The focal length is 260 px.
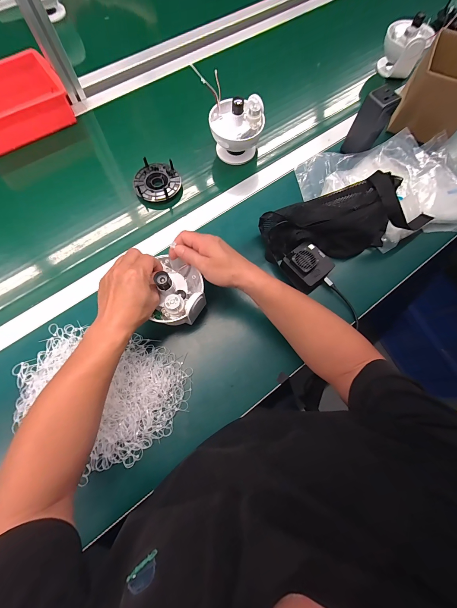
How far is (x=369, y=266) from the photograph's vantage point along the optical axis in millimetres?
524

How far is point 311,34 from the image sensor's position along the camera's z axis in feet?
2.391

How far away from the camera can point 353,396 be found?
325 mm

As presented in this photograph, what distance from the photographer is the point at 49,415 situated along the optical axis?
0.967ft

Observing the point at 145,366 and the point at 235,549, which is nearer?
the point at 235,549

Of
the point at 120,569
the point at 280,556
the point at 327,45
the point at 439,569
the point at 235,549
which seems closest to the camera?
the point at 439,569

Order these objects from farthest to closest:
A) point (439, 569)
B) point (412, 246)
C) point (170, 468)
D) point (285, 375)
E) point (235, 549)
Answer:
point (412, 246), point (285, 375), point (170, 468), point (235, 549), point (439, 569)

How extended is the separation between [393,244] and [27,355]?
0.722 meters

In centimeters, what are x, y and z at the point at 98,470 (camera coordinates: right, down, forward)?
(-20.3, 26.0, 39.9)

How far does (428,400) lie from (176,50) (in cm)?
98.9

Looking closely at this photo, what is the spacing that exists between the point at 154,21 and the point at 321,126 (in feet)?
3.649

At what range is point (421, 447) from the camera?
0.720 ft

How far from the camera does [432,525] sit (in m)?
0.175

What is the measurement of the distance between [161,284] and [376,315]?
1.046 metres

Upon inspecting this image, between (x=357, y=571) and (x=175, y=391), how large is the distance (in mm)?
324

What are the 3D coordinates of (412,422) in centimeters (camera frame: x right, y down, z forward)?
(17.8, 11.5, 24.8)

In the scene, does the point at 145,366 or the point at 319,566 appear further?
the point at 145,366

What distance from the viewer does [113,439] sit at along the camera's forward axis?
39.8cm

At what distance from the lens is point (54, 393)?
12.02 inches

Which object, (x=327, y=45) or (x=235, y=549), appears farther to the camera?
(x=327, y=45)

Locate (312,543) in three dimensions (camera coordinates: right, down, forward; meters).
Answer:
(0.061, 0.173, 0.184)

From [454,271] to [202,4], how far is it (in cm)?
147.8

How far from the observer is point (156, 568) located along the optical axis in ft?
0.713
